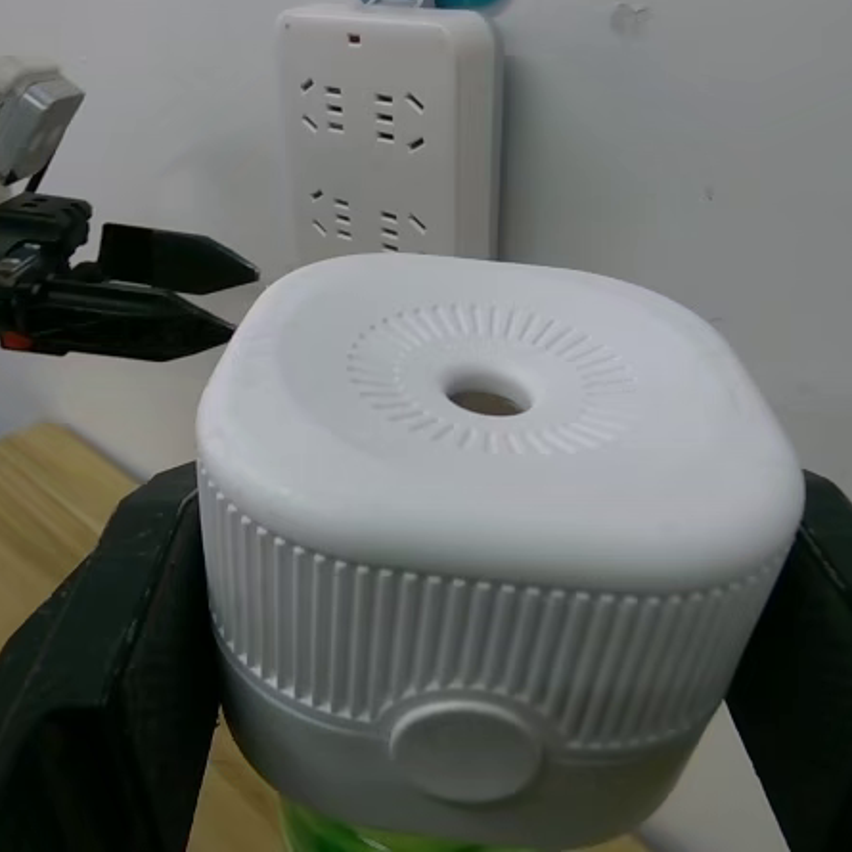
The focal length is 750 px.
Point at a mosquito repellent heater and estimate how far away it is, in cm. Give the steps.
Position in the image: (500, 489)
Edges: (203, 525), (773, 579)
Size in the image = sqrt((773 - 203)^2 + (579 - 525)^2) = 573 px
Physical size ≈ 5.0 cm
Distance = focal length * physical size / size in the image = 750 * 5.0 / 573 = 6.5 cm
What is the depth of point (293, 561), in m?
0.06
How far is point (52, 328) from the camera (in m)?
0.29
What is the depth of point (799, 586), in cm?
7.1
